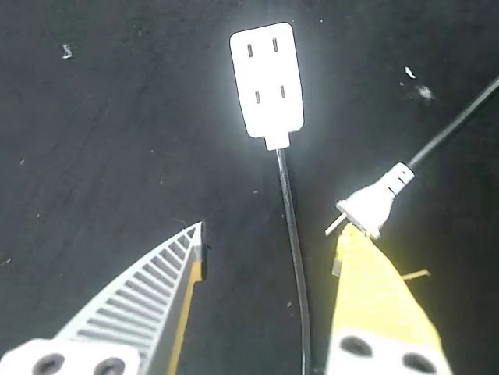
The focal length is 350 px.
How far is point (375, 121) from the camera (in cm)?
17.0
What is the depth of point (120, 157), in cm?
19.0
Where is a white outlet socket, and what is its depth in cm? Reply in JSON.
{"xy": [263, 51], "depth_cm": 15.4}
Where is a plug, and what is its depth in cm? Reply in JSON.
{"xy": [366, 208], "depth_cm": 16.3}
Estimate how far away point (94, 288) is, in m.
0.20
